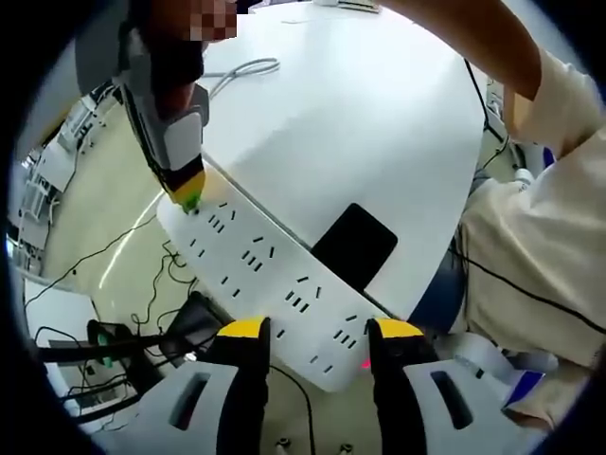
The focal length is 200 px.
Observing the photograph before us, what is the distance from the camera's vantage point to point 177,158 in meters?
0.08

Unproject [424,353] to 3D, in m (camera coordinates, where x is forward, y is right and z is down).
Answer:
(0.065, 0.047, 0.055)

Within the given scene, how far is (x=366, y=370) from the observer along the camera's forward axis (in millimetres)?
113

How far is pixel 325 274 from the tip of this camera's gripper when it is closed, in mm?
22

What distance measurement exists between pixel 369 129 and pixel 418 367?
21.2cm

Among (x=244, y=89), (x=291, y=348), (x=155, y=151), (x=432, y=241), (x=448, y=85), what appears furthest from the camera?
(x=448, y=85)

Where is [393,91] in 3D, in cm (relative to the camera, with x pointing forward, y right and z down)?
(22.6, 11.2, -19.9)

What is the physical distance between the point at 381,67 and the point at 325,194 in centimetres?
29.0

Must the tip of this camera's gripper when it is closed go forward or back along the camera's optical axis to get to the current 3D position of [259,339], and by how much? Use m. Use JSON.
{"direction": "back", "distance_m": 0.043}

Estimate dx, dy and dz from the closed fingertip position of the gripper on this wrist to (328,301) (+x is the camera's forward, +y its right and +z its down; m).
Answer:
(0.002, 0.010, -0.001)

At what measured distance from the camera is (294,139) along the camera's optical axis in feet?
0.59

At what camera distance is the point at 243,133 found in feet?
0.60

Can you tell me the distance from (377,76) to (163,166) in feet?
1.04

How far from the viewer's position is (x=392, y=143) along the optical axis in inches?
7.43

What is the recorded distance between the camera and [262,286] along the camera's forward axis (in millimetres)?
128

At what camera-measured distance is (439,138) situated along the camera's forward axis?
201mm

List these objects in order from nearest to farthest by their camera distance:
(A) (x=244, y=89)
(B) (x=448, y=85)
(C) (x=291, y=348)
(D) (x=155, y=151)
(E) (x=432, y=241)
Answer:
(D) (x=155, y=151) < (C) (x=291, y=348) < (E) (x=432, y=241) < (A) (x=244, y=89) < (B) (x=448, y=85)

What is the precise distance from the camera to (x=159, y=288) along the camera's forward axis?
2.605 feet

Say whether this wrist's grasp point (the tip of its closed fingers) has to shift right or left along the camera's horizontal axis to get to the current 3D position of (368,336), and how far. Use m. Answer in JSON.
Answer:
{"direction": "right", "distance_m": 0.036}

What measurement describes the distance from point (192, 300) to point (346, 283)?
0.90m

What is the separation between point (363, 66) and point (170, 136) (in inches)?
12.89

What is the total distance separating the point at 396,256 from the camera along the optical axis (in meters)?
0.15

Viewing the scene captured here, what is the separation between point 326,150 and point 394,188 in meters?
0.07

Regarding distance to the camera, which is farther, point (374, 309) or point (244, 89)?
point (244, 89)

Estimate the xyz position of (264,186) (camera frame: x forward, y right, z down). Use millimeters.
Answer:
(164, -44, -35)

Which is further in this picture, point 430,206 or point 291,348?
point 430,206

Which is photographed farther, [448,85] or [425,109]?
[448,85]
